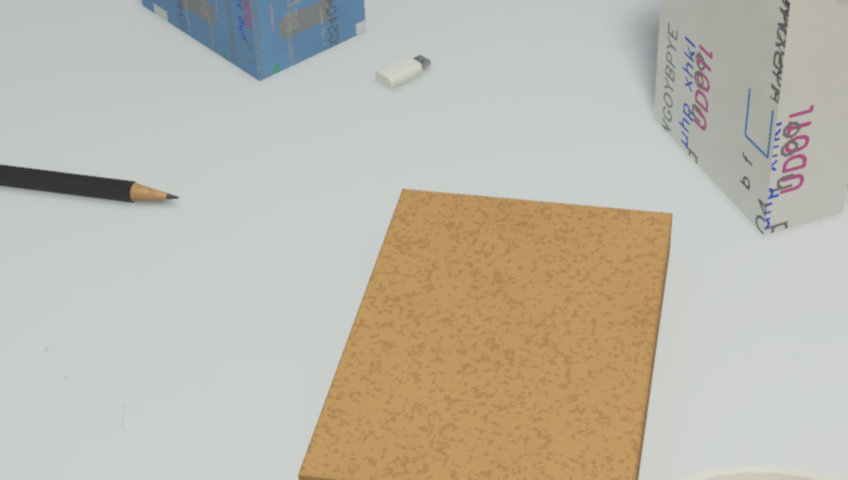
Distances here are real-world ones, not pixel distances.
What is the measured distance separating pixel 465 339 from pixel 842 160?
17.1 cm

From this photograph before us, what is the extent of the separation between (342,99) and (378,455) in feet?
0.789

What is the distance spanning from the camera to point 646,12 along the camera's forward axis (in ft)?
2.475

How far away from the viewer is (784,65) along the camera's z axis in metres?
0.569

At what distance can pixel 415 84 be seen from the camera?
2.339 ft

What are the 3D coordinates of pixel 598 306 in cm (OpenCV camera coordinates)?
(6.1, 2.3, 55.7)

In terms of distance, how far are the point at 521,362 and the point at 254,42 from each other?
0.239 meters

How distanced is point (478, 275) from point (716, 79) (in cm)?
12.9

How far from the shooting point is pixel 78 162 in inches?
26.59

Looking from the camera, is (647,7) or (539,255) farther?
(647,7)

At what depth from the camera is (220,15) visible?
72.0 cm

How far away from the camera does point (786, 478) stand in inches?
19.03

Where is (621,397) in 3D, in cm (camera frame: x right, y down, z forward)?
(6.5, 5.1, 52.1)

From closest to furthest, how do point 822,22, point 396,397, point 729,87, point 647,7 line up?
point 396,397
point 822,22
point 729,87
point 647,7

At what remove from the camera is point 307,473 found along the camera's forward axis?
0.500 meters

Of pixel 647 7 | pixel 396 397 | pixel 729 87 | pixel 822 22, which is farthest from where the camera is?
pixel 647 7

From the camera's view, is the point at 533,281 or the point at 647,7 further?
the point at 647,7

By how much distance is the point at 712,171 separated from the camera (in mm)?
643

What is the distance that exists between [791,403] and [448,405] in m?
0.120

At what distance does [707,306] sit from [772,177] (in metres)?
0.057

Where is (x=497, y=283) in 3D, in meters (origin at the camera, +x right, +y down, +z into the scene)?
(0.026, 0.016, 0.569)

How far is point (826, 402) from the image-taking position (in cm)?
54.4
